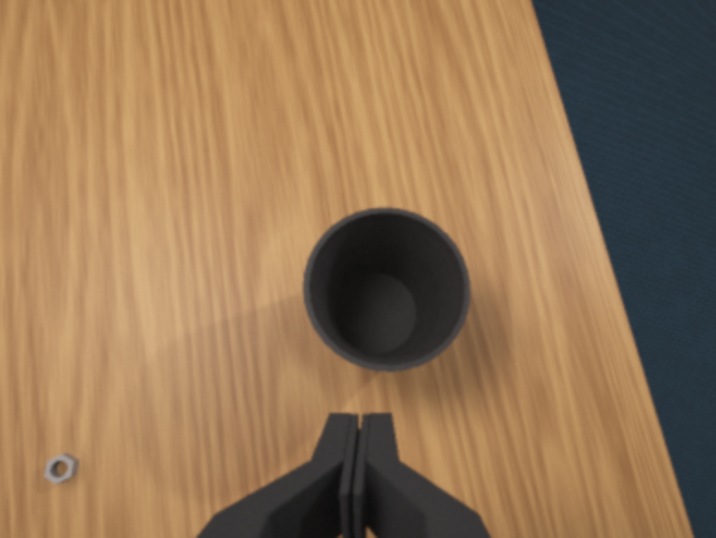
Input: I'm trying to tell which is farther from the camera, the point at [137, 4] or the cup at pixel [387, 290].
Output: the point at [137, 4]
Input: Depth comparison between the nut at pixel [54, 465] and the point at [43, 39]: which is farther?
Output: the point at [43, 39]
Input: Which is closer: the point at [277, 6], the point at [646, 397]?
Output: the point at [646, 397]
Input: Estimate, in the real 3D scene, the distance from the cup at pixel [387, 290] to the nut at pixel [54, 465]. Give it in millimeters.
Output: 204 millimetres
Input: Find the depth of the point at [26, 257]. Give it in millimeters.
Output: 309 millimetres
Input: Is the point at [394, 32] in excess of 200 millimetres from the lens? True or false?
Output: true
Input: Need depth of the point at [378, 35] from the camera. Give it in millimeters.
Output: 364 millimetres
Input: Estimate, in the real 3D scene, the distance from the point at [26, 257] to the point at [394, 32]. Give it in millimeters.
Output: 287 millimetres
